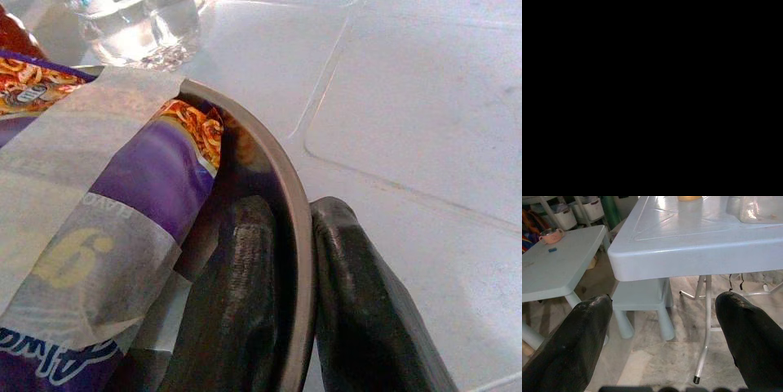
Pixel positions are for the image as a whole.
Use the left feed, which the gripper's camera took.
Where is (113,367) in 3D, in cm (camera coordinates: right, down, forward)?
(-3.8, 4.5, 8.6)

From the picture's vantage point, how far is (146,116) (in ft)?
0.377

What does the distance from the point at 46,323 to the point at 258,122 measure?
3.21 inches

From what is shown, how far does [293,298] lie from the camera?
7.3cm

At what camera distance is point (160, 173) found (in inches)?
4.13

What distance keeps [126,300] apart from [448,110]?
160 mm

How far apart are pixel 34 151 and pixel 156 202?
0.042 metres

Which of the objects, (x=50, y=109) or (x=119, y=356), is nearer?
(x=119, y=356)

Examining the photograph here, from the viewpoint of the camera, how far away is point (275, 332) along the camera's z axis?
2.48 inches

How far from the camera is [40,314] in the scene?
0.259 feet

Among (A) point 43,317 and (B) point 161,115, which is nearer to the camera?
(A) point 43,317

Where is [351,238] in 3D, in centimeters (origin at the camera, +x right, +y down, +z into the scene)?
(1.9, 0.9, 6.9)

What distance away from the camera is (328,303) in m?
0.066

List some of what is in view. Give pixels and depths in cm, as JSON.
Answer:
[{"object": "metal bowl", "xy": [286, 187], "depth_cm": 8.9}]

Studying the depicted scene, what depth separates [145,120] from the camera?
0.114m

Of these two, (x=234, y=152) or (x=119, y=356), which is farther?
(x=234, y=152)

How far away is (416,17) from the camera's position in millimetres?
208

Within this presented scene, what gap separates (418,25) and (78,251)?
0.725ft
